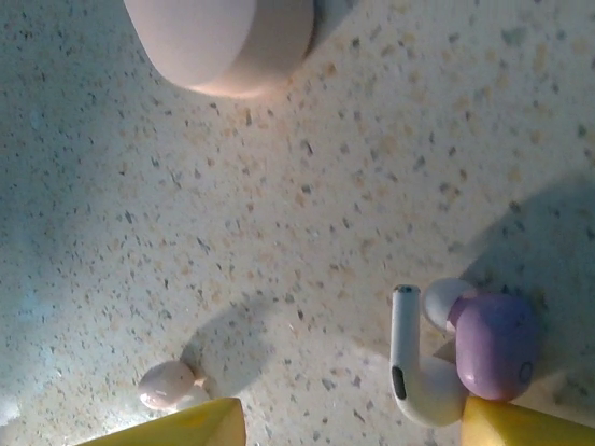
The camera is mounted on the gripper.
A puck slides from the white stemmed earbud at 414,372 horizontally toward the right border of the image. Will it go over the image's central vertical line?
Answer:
No
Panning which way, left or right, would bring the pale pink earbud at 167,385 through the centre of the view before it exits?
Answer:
Left
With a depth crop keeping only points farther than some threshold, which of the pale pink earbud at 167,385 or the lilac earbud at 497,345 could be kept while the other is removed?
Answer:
The pale pink earbud
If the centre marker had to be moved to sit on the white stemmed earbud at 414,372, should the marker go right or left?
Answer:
Right
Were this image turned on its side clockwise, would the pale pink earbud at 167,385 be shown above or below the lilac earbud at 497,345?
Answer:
Above
